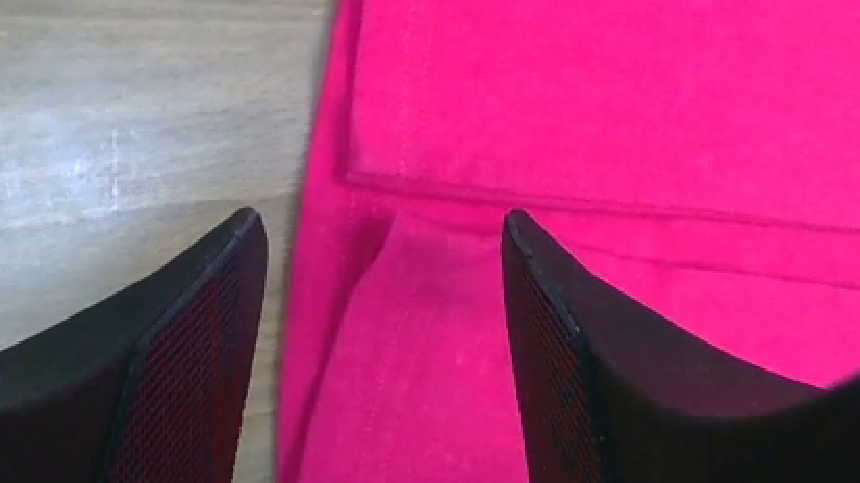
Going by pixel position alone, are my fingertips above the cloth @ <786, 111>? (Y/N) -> N
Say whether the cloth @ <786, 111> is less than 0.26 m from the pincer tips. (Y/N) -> Y
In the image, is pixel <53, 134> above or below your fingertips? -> above
